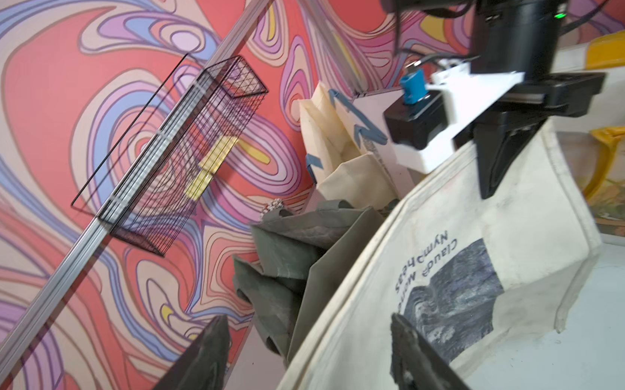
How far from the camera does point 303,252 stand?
1.615 feet

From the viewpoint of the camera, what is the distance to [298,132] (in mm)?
834

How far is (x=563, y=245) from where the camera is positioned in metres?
0.258

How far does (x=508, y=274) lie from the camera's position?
0.272 m

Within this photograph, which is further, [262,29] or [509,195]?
[262,29]

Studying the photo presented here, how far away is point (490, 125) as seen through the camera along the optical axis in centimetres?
19.5

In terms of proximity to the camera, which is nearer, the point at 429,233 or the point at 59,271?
the point at 429,233

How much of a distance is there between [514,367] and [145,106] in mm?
765

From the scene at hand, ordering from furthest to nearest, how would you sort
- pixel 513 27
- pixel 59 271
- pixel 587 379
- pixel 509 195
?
pixel 59 271
pixel 587 379
pixel 509 195
pixel 513 27

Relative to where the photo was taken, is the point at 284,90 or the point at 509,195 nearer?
the point at 509,195

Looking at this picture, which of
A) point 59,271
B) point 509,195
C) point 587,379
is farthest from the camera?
point 59,271

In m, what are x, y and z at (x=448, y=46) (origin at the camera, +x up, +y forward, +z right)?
(0.401, 0.721, 0.389)

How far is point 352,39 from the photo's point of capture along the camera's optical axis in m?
0.834

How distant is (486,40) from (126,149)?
0.617 metres

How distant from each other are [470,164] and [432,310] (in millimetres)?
136

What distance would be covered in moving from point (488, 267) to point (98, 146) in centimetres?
66.1

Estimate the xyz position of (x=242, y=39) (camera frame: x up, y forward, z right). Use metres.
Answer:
(0.394, 0.663, -0.191)

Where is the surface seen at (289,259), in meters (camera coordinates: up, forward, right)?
(-0.113, 0.471, -0.043)

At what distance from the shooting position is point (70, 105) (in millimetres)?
449

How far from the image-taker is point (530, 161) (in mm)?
234

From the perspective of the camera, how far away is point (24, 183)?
1.368 ft

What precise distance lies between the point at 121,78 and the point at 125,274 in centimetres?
38.7

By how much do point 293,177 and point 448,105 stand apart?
68.5 centimetres
